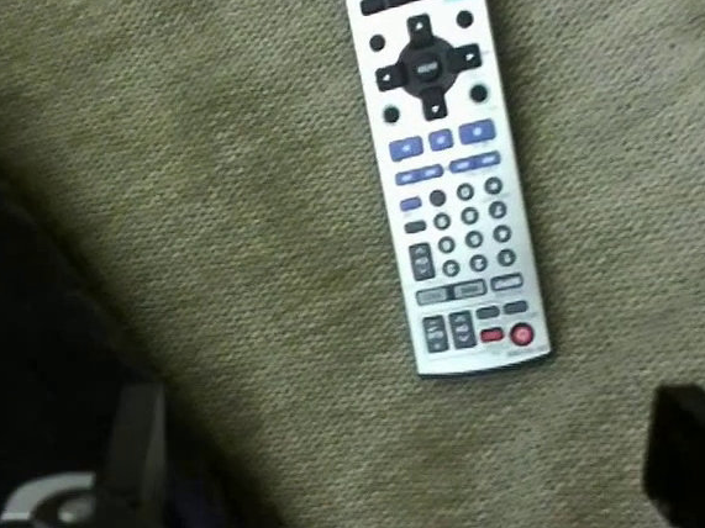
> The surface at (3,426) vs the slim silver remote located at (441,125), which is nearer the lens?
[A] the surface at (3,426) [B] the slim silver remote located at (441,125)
[A]
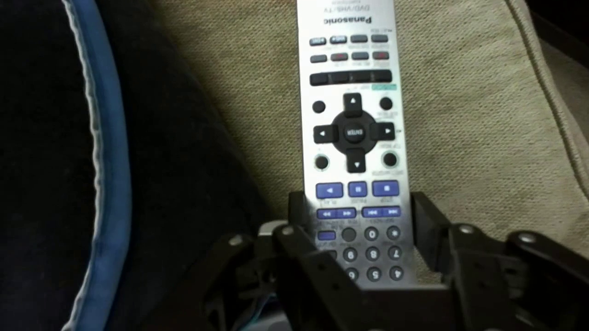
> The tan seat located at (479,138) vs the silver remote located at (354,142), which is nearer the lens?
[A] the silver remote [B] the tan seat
[A]
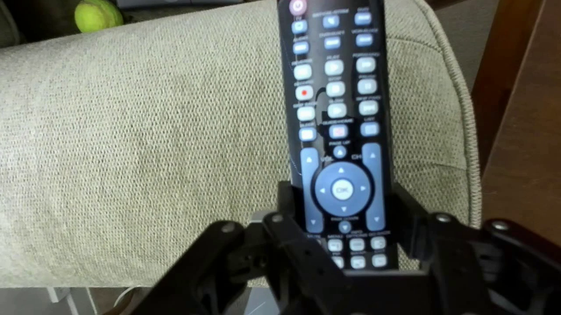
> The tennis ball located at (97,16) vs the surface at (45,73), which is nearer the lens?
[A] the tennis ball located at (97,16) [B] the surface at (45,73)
[B]
